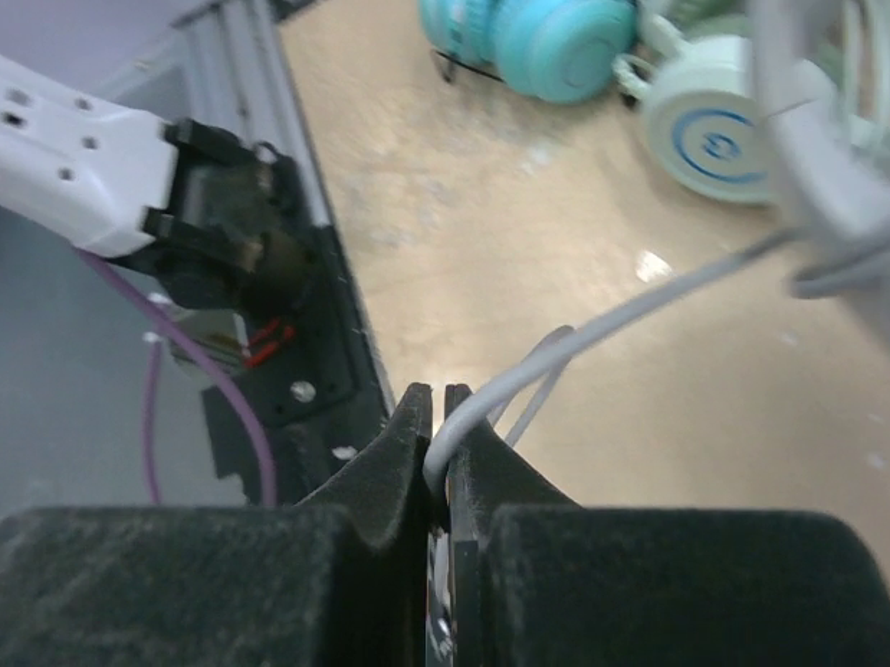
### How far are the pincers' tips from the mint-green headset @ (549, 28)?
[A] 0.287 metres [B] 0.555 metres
A

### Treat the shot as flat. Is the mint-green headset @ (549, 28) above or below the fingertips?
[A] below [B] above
B

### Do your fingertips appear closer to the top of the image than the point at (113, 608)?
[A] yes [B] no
A

